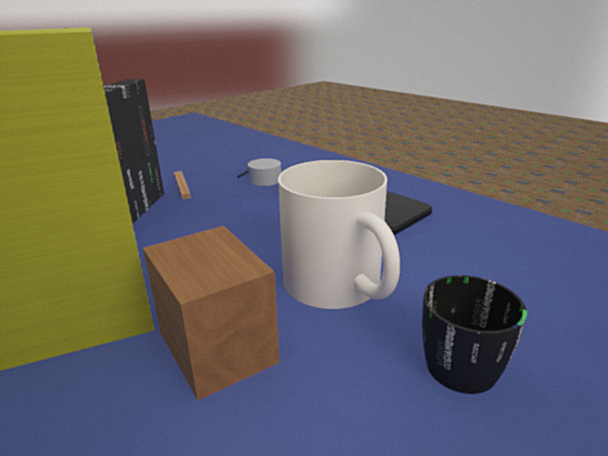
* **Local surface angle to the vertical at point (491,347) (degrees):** 3°
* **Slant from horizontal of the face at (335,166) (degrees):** 90°
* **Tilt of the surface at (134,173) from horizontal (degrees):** 90°
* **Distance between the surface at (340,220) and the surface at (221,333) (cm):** 10.3 cm
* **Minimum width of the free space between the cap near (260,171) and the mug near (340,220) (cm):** 17.5 cm
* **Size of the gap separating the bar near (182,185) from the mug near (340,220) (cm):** 18.7 cm
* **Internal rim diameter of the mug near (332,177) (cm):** 7.3 cm
